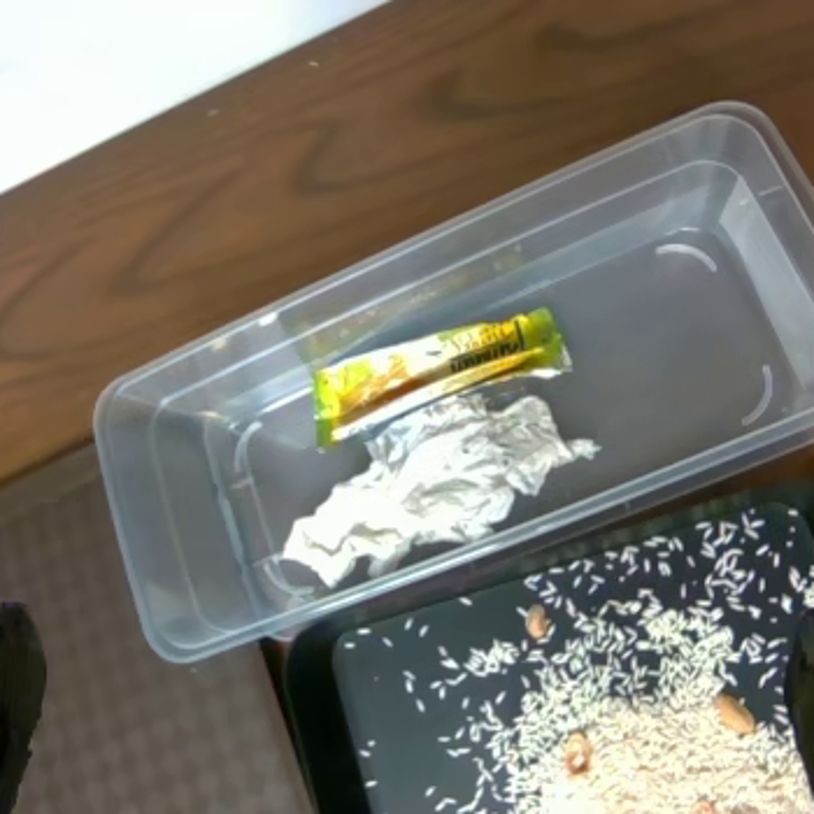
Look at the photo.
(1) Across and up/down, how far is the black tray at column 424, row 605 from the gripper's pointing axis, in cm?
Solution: 0.8cm right / 19.2cm down
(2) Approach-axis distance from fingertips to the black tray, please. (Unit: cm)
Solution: ~24.2cm
